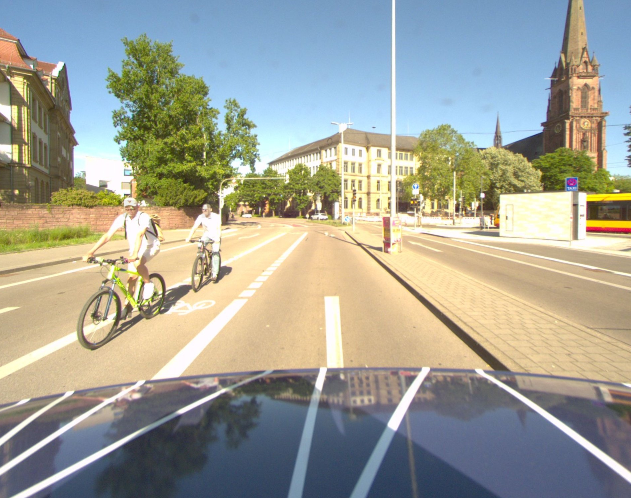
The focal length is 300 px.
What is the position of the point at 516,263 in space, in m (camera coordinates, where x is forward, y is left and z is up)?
(10.16, -6.81, -0.49)

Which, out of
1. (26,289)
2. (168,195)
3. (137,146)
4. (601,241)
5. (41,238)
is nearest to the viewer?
(26,289)

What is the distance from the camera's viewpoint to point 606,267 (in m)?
9.51

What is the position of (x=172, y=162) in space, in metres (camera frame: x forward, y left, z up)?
(31.78, 15.05, 9.20)

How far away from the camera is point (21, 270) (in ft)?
32.4

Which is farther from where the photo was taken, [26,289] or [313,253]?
[313,253]

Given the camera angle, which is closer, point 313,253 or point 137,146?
point 313,253

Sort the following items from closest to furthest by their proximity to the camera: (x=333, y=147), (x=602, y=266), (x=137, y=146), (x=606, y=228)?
1. (x=602, y=266)
2. (x=606, y=228)
3. (x=137, y=146)
4. (x=333, y=147)

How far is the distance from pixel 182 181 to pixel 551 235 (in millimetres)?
31233

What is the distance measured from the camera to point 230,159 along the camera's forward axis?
3480 cm

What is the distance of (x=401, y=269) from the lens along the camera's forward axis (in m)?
8.16

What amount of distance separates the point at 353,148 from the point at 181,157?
5260 centimetres

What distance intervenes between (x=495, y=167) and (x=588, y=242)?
5632cm

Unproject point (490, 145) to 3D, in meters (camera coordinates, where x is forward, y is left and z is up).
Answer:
(64.76, -39.48, 23.10)

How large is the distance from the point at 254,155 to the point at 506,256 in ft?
92.5

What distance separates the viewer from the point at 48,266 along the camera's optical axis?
10670 millimetres

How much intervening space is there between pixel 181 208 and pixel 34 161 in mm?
16444

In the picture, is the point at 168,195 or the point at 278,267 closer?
the point at 278,267

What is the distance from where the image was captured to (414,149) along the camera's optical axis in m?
67.5

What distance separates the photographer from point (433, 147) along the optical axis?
6256cm

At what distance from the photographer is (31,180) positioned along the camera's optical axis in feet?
100.0

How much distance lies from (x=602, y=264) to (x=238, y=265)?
12225mm

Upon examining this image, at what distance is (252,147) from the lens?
3323cm
